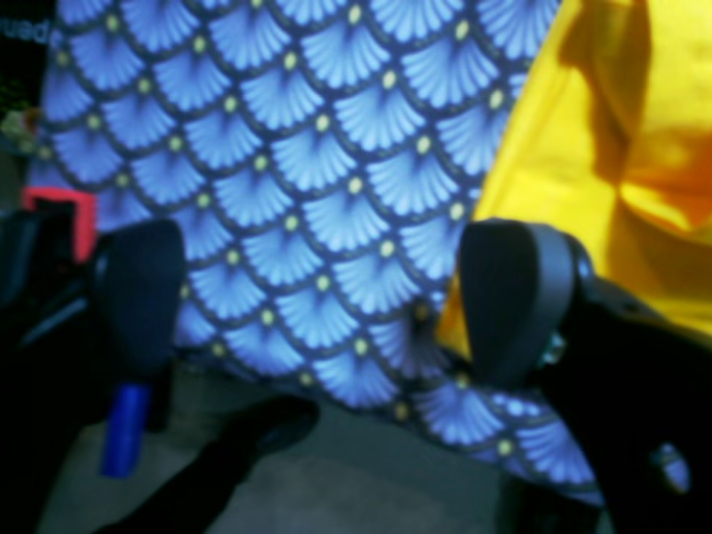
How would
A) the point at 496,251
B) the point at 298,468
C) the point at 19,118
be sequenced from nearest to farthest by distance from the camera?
the point at 496,251
the point at 19,118
the point at 298,468

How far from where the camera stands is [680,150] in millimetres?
120

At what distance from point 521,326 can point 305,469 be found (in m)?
1.076

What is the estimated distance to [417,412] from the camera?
0.509 feet

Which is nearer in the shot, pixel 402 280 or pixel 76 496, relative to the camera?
pixel 402 280

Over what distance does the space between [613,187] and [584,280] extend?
86 mm

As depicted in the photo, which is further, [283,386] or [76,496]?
[76,496]

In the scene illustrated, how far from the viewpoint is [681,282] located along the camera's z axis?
13.4 centimetres

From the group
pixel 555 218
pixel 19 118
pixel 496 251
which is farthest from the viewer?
pixel 19 118

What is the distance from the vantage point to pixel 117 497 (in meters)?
1.097

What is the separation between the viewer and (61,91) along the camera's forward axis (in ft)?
0.536

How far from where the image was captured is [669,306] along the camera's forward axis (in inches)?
5.37

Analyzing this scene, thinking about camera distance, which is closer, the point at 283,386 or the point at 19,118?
the point at 283,386

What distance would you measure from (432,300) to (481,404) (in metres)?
0.042

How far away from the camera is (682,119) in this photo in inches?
4.56

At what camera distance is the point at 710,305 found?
13.3 cm

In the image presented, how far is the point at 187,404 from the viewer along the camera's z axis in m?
1.048

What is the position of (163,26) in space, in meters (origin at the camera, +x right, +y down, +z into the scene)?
(-0.078, -0.098, 0.158)

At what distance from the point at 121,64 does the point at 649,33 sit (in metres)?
0.184

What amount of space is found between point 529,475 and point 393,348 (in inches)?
2.65

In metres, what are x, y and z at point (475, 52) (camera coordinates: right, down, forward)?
(0.041, -0.074, 0.143)

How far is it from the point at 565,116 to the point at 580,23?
2.9cm

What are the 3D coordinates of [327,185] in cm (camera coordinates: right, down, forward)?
(-1.1, -3.1, 15.4)
